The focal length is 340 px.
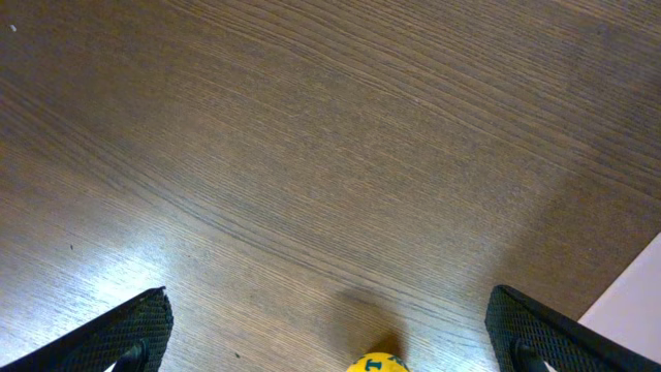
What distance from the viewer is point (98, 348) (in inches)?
2.63

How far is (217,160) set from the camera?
0.955 ft

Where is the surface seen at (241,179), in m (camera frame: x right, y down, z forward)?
(-0.078, -0.007, 0.291)

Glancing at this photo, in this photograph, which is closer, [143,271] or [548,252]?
[548,252]

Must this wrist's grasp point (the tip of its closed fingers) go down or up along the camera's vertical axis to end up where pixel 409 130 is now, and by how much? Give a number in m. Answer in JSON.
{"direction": "up", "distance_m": 0.078}

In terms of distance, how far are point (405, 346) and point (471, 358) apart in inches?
2.24

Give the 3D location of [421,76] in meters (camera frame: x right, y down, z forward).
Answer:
(0.070, -0.085, 0.259)

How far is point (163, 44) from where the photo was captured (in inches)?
11.11

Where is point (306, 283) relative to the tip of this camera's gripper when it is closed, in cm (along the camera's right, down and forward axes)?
(-2.2, 5.2, 20.2)

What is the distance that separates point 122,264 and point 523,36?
396 millimetres

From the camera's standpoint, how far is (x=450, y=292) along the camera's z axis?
0.923ft

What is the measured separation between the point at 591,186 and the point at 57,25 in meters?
0.464

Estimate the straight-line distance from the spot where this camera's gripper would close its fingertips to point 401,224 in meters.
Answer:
0.192

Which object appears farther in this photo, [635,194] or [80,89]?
[80,89]

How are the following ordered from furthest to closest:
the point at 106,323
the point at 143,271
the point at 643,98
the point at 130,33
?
1. the point at 143,271
2. the point at 130,33
3. the point at 643,98
4. the point at 106,323

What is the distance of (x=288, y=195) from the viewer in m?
0.287

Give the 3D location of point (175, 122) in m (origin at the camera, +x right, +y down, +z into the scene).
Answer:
(-0.137, -0.056, 0.291)

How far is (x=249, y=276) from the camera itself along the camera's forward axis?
0.303 metres

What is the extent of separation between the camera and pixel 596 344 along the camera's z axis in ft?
0.200

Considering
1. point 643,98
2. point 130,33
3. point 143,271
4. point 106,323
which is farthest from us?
point 143,271

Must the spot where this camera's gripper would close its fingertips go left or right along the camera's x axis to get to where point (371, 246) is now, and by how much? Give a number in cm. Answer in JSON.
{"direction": "right", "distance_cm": 3.4}

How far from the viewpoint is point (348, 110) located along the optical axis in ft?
0.886

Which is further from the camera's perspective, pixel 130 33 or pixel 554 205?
pixel 130 33

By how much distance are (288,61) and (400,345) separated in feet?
0.855

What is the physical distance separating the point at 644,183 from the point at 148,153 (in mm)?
404

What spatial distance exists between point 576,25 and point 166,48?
1.050 ft

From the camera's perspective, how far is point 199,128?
28.9 cm
